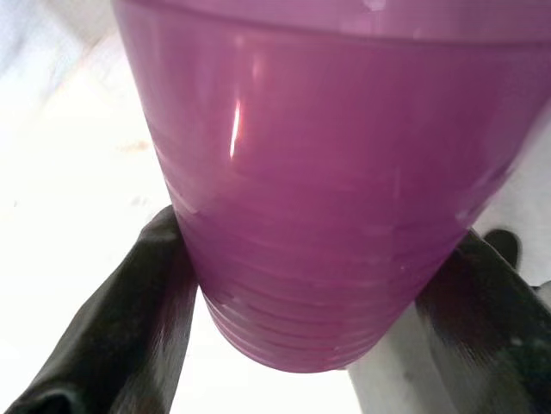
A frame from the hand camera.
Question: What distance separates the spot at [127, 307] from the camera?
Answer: 5.8 centimetres

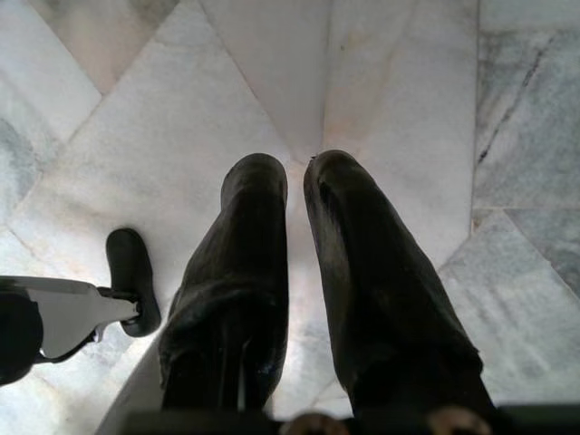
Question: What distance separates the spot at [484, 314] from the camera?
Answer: 63.5 centimetres

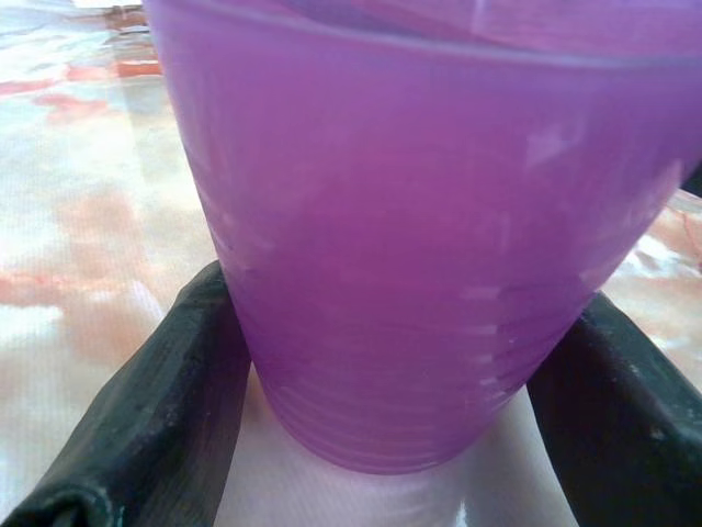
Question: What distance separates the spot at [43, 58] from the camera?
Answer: 29.5 centimetres

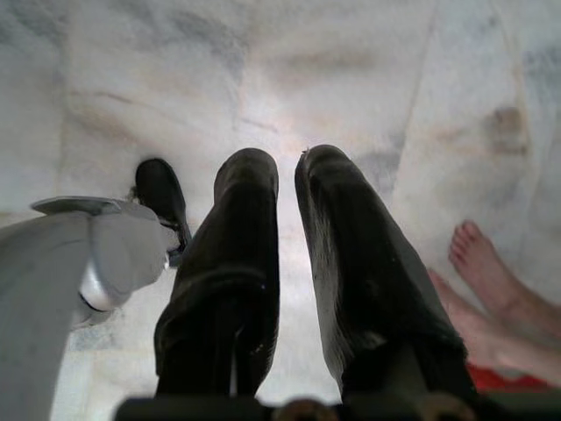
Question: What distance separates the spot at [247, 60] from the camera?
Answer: 61.3 centimetres

